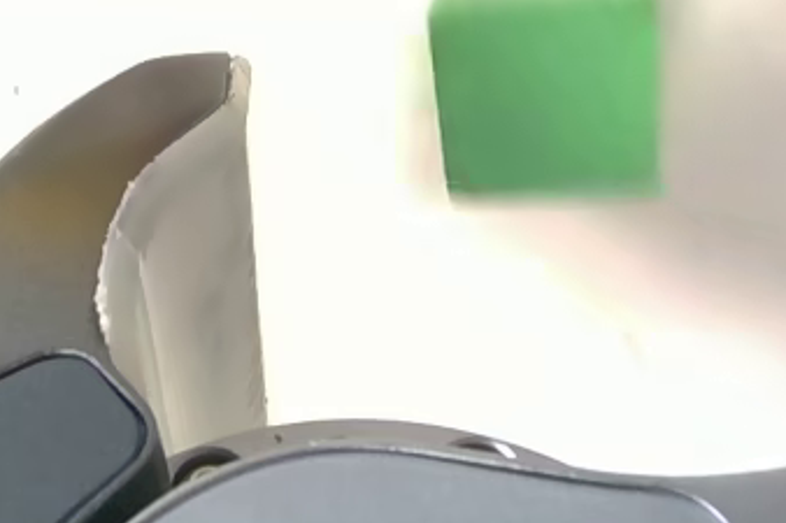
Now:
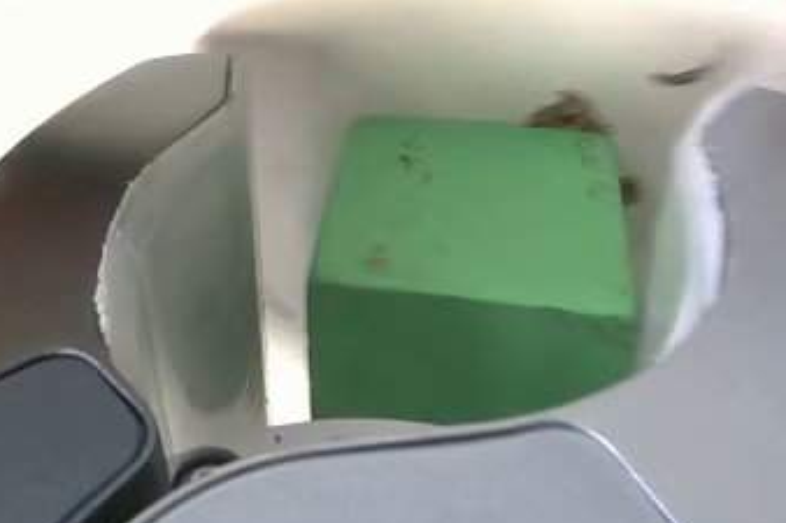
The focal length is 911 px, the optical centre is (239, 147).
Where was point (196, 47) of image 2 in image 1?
out of view
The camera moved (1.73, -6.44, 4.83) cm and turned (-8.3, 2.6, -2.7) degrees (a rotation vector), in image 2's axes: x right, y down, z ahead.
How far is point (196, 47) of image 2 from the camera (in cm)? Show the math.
In image 1: out of view, so can't triangulate
Depth by eye ~ 14.6 cm
